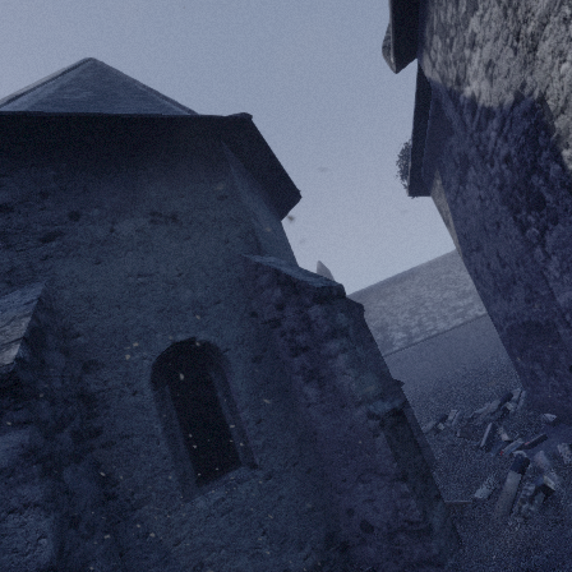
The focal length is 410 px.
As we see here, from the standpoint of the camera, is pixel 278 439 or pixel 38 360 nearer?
pixel 38 360

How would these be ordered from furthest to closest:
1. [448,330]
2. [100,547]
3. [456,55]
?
[448,330] → [456,55] → [100,547]

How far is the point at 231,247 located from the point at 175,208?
3.28 feet

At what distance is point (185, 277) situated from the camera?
6.09 metres

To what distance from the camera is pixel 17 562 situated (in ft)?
11.7

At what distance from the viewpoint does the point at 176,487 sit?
508 centimetres

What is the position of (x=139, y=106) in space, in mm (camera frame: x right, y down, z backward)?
(-2520, -3154, -7529)

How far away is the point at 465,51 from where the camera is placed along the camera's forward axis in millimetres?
4430

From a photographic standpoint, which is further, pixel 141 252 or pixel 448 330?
pixel 448 330

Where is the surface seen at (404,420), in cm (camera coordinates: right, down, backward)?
(162, 184, -542)

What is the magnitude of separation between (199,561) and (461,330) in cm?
2726

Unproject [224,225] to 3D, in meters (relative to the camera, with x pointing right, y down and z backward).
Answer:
(-0.94, -0.96, -6.63)

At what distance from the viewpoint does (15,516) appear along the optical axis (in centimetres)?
366

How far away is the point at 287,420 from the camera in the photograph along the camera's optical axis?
19.1 ft

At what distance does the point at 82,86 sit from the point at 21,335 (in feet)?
18.9

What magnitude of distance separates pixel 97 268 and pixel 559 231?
5596 mm

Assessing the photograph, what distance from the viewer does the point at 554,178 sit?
3656 millimetres

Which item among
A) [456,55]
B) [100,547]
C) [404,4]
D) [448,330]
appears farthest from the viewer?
[448,330]

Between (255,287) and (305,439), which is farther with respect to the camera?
(255,287)

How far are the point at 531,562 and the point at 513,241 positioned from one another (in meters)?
3.78

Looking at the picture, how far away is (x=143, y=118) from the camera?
604 cm

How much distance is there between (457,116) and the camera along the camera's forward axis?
545 cm

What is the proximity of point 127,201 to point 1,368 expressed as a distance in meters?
2.99
